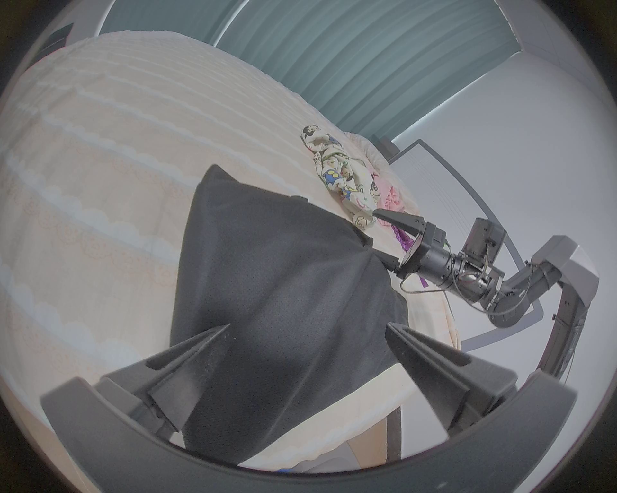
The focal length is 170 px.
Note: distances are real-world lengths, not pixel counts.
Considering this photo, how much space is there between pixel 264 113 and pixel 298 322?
446 millimetres

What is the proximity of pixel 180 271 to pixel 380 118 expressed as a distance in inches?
73.25

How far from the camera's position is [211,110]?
20.8cm

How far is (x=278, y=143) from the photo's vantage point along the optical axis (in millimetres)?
292

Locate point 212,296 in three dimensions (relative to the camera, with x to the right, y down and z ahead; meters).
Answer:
(-0.059, 0.031, 0.093)

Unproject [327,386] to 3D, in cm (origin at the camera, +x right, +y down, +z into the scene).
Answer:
(1.7, 11.7, 11.2)

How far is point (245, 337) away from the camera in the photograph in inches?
3.68

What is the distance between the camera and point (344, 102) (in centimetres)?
113.7

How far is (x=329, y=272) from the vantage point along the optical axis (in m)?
0.162

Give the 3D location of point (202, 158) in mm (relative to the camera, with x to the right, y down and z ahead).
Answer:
(-120, -101, 157)

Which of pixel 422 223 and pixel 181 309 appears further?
pixel 422 223

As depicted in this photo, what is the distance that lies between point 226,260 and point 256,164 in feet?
0.541

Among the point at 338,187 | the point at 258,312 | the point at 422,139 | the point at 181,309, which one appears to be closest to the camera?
the point at 181,309

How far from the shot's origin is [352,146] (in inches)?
34.46

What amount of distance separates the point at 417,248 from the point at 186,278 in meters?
0.255

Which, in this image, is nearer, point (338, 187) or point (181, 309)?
point (181, 309)

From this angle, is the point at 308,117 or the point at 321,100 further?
the point at 321,100

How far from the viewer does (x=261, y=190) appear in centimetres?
16.1

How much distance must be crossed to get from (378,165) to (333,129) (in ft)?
1.094

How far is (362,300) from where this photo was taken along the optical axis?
0.178m

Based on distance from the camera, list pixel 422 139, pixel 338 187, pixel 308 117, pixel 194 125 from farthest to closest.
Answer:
pixel 422 139, pixel 308 117, pixel 338 187, pixel 194 125

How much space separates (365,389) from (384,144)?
1749 mm

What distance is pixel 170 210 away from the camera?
11.3 cm
